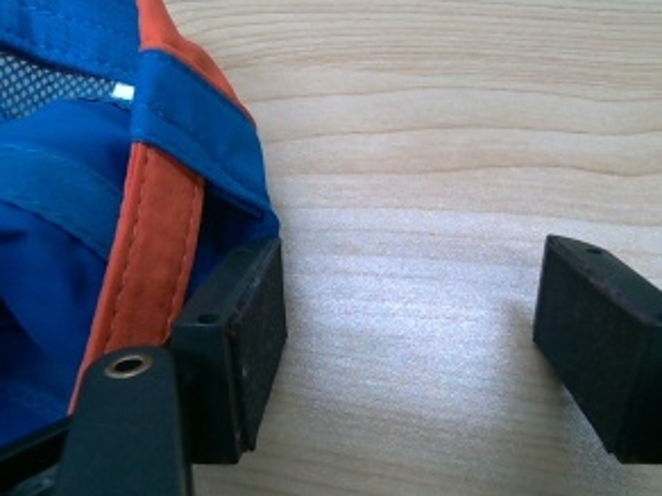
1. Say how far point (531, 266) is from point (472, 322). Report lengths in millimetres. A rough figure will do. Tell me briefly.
roughly 21 millimeters
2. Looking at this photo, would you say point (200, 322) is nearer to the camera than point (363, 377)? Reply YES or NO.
YES
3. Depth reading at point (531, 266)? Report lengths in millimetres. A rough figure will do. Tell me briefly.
Looks like 114 millimeters.
